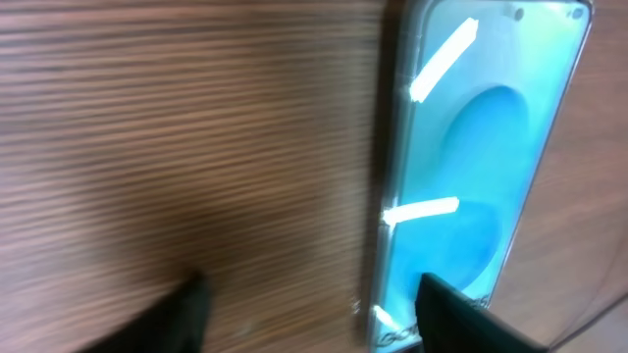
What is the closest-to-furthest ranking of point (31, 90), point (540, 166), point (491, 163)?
point (31, 90) → point (491, 163) → point (540, 166)

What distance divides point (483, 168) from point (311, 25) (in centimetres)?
7.8

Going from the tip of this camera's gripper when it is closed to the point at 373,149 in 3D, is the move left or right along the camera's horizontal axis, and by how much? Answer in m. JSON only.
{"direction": "right", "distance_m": 0.020}

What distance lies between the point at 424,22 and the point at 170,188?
0.080 metres

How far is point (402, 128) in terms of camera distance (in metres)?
0.097

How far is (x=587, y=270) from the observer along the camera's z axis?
22.8cm

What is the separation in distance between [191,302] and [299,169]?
0.152 ft

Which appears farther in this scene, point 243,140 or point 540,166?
point 540,166

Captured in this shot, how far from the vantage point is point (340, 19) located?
0.273 ft

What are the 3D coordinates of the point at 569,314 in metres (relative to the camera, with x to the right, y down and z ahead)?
(0.206, 0.110, 0.253)

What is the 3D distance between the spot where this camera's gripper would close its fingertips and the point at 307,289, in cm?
2.5

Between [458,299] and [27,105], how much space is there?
102 millimetres

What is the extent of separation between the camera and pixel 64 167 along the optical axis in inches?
2.81

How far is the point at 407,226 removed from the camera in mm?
114

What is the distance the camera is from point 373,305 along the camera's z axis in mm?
134

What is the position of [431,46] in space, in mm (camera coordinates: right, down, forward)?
(31, -35, 85)

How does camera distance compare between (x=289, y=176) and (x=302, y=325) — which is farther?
(x=302, y=325)

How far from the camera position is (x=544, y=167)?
15.0 centimetres

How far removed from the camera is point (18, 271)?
0.076 metres

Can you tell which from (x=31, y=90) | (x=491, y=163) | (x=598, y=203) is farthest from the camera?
(x=598, y=203)

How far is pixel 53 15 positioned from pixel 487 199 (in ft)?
0.454

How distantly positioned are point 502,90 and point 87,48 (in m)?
0.112

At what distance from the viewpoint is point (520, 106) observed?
106 mm

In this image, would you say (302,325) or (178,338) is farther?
(302,325)

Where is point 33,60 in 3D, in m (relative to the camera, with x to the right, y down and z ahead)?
(-0.055, -0.023, 0.062)

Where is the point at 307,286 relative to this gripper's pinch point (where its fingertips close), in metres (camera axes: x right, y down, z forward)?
(-0.002, 0.007, 0.022)

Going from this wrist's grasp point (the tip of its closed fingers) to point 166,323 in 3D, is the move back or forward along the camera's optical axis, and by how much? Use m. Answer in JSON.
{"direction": "back", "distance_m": 0.028}
